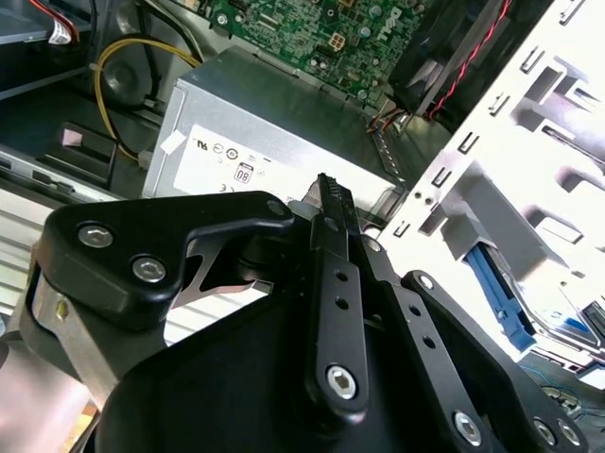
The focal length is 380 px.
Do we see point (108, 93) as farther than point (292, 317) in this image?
Yes

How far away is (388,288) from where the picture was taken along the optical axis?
9.8 centimetres

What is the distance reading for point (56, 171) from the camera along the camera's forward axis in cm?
21.3

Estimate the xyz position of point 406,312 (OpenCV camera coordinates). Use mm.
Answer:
(25, 21, 89)

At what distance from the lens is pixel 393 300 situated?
9.3 cm

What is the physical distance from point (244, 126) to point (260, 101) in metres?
0.030

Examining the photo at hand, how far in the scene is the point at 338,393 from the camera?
6.0 centimetres

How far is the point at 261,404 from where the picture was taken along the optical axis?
6.1cm

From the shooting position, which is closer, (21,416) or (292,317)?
(292,317)

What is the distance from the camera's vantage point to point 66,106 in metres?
0.300

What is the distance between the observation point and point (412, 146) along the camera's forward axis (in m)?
0.273

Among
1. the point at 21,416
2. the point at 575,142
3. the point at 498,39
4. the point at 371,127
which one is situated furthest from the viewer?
the point at 21,416

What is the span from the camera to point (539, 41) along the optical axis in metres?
0.162

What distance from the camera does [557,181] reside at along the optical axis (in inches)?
14.71

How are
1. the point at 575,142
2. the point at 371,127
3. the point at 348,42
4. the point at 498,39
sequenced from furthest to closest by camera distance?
the point at 575,142 > the point at 348,42 > the point at 371,127 > the point at 498,39

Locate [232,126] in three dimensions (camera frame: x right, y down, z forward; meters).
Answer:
(-0.038, -0.053, 0.203)

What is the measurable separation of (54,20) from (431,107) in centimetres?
25.6

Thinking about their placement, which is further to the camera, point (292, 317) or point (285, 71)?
point (285, 71)

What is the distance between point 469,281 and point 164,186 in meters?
0.381

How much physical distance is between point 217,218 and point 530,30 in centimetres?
16.1

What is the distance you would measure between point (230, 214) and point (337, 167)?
0.123 meters

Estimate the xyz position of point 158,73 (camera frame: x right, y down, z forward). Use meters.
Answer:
(-0.128, -0.135, 0.332)

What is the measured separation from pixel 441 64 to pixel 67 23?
0.830 ft
